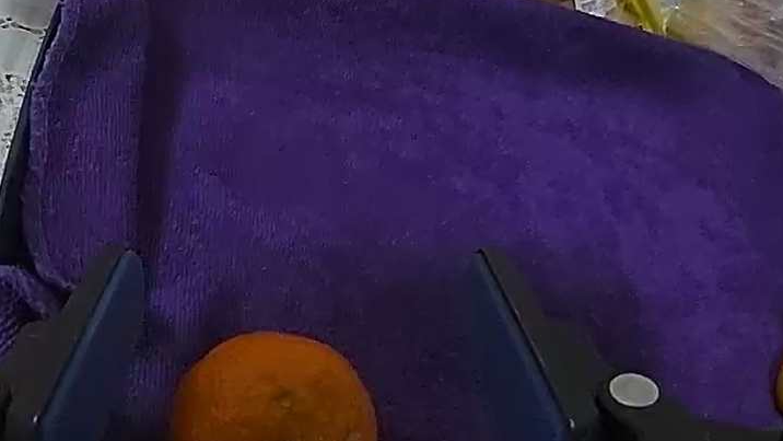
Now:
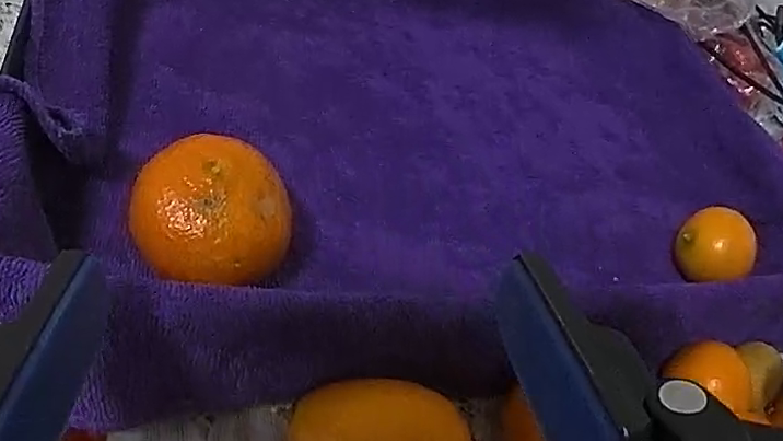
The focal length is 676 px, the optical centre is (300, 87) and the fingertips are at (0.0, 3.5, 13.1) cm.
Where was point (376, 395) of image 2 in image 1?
out of view
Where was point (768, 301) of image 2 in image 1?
out of view
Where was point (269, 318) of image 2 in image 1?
out of view
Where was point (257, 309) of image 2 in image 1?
out of view
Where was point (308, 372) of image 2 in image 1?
out of view
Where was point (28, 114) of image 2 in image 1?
[25, 312]
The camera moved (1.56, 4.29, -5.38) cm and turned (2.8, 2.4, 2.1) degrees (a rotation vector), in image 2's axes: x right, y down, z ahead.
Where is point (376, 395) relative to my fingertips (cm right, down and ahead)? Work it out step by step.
Match in image 1: out of view, so can't triangulate
Estimated depth ≈ 14.1 cm
Right of the camera ≈ 1.7 cm
Down from the camera ≈ 6.9 cm
Offset = (right, down, depth) − fingertips = (1.7, 6.9, 14.1) − (0.0, 3.5, 13.1) = (1.7, 3.4, 1.0) cm
Would the fingertips close on that exact spot? no
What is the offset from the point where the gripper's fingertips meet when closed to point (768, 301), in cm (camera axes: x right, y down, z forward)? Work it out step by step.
Match in image 1: out of view, so can't triangulate
Estimated depth ≈ 18.8 cm
Right of the camera ≈ 16.6 cm
Down from the camera ≈ 7.5 cm
Offset = (right, down, depth) − fingertips = (16.6, 7.5, 18.8) − (0.0, 3.5, 13.1) = (16.6, 4.0, 5.7) cm
Would the fingertips close on that exact spot? no
